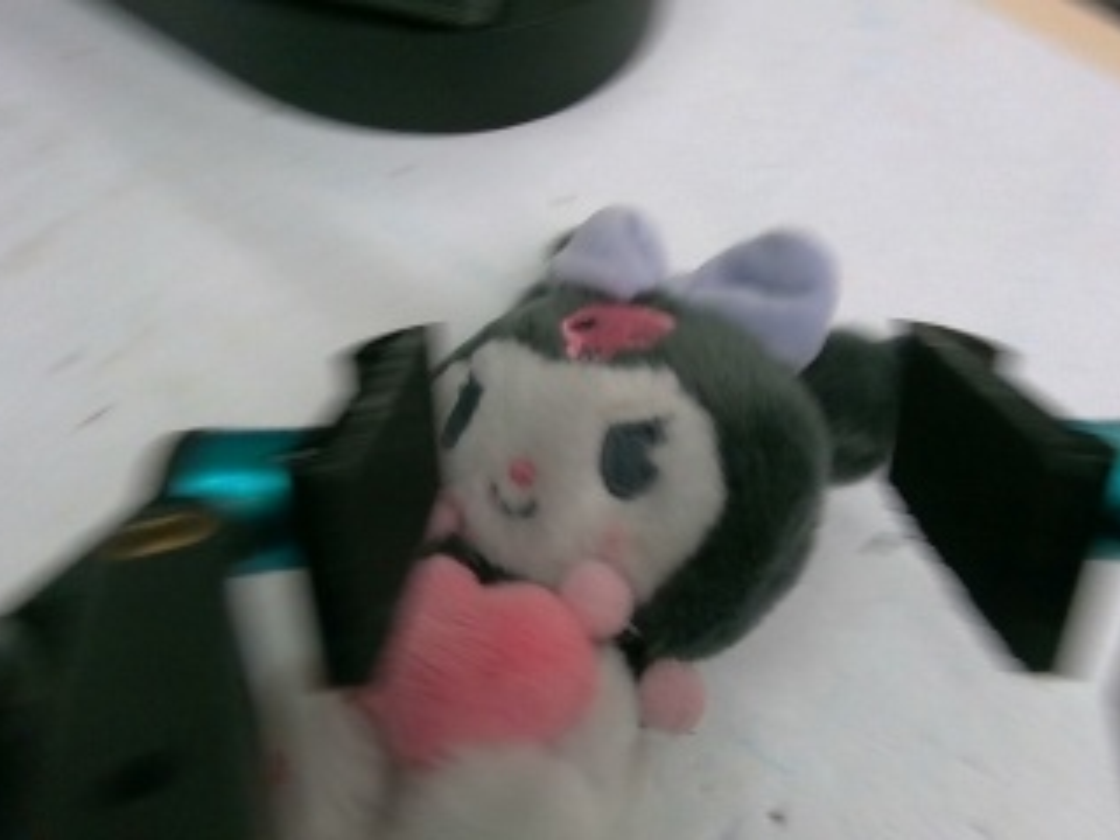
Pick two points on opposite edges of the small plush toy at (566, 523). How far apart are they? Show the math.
Actual size ≈ 4.8 cm
Edge pixels: (442, 435), (733, 642)
Apparent size = sqrt((733 - 442)^2 + (642 - 435)^2) = 357 px
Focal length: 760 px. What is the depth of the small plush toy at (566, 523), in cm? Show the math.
Depth = focal length * actual size / apparent size = 760 * 4.8 / 357 = 10.2 cm
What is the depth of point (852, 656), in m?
0.15
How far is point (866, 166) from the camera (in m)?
0.21
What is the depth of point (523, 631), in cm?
8.6
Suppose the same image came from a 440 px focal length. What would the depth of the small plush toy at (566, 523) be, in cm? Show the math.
Depth = focal length * actual size / apparent size = 440 * 4.8 / 357 = 5.9 cm
